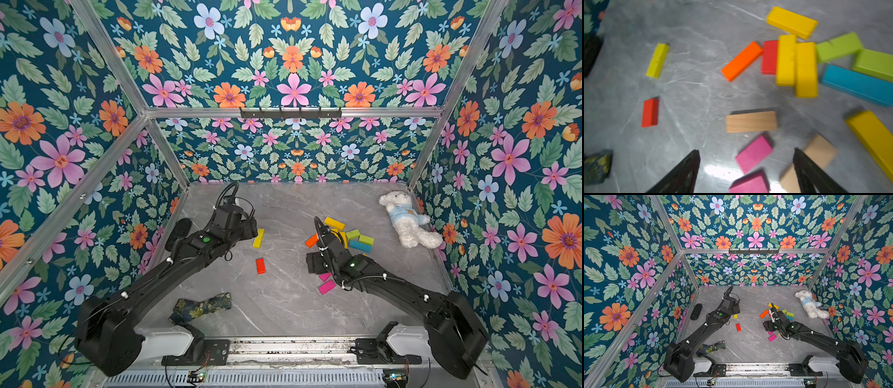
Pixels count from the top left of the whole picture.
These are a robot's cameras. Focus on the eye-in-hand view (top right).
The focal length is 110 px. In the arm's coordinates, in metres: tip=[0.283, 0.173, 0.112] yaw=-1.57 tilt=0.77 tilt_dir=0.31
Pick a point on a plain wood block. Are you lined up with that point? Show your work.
Plain wood block: at (751, 121)
Where the gripper would land if lowered straight down: (757, 142)
Gap right in the picture ≈ -0.010 m
Gap up in the picture ≈ 0.032 m
Picture right, in the arm's axes = (cos(yaw), sin(yaw)) = (cos(-1.57), sin(-1.57)) = (0.001, -1.000)
Picture up, in the arm's axes = (-sin(yaw), cos(yaw)) = (1.000, 0.001)
Move = gap right × picture right + gap up × picture up = -0.010 × (0.001, -1.000) + 0.032 × (1.000, 0.001) = (0.032, 0.010) m
Target = tip + move = (0.283, 0.173) + (0.032, 0.010) = (0.315, 0.183) m
Length of the move = √(0.032² + 0.010²) = 0.034 m
Lined up (within 0.02 m)? 0.034 ≥ 0.02, so no
